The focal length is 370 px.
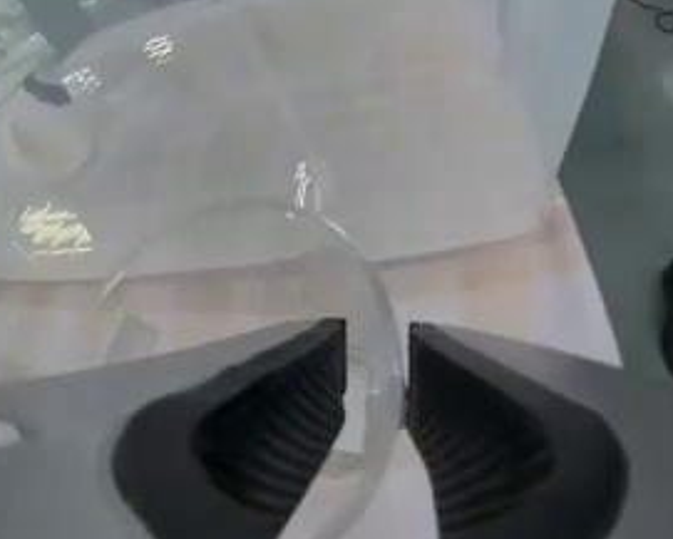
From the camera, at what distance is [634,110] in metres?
0.931

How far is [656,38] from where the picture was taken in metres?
0.986

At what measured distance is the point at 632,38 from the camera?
3.358 ft

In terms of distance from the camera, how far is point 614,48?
1038 millimetres

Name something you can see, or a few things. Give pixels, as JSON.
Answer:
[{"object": "clear glass cup", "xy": [229, 276]}]

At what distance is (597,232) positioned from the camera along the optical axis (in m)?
0.870

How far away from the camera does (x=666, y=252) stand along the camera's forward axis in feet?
2.578
